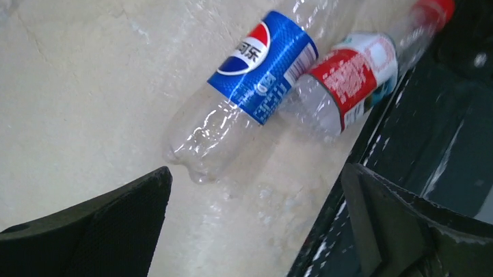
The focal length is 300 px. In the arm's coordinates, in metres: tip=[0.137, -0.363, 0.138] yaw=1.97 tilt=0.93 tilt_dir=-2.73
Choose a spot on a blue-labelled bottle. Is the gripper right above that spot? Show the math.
Blue-labelled bottle: at (217, 122)
Where the gripper would land: (270, 157)
Offset right in the picture ~ -0.039 m
Offset up in the picture ~ 0.029 m
Picture right, in the arm's axes = (cos(yaw), sin(yaw)) = (cos(1.97), sin(1.97)) = (-0.389, 0.921)
Picture up, in the arm's axes = (-sin(yaw), cos(yaw)) = (-0.921, -0.389)
Move = offset right * picture right + offset up * picture up = -0.039 * (-0.389, 0.921) + 0.029 * (-0.921, -0.389) = (-0.012, -0.047) m
Target = tip + move = (0.137, -0.363) + (-0.012, -0.047) = (0.125, -0.410) m
Distance to move = sqrt((-0.012)**2 + (-0.047)**2) = 0.049 m
Lined up (within 0.02 m)? 0.049 >= 0.02, so no
